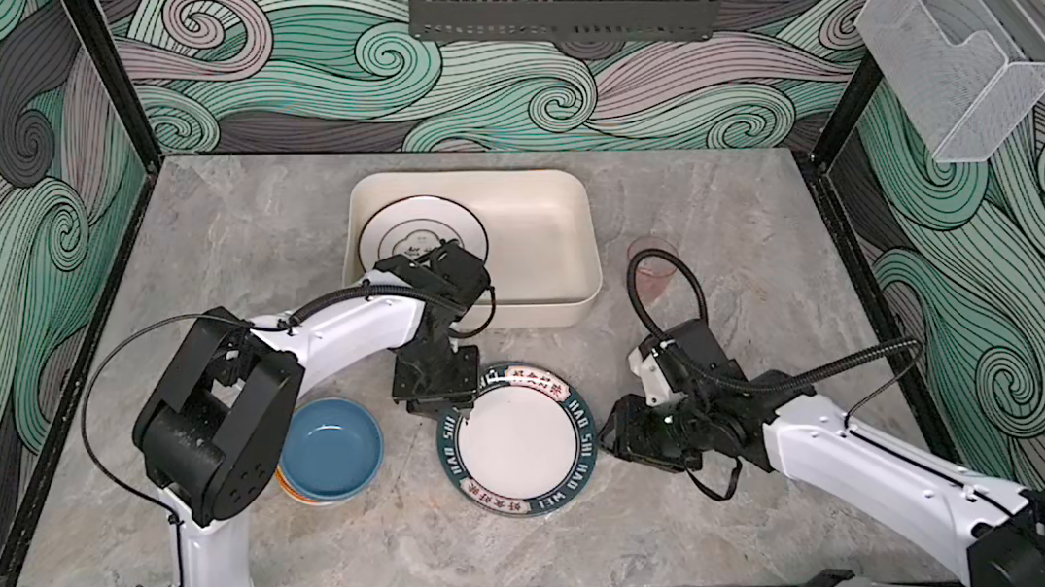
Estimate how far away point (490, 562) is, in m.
0.817
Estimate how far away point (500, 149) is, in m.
1.293
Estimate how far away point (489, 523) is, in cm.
84.1
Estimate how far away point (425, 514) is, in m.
0.851
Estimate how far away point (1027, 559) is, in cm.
41.9
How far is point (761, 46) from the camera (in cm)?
114.7
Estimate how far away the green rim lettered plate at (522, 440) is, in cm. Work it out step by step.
Opposite edges: (476, 504), (568, 377)
Real size: about 20.1 cm
Size in the image = sqrt((568 - 476)^2 + (504 - 377)^2) = 157 px
Focal length: about 710 px
Distance = focal length * real size / size in the image = 710 * 20.1 / 157 = 90.9 cm
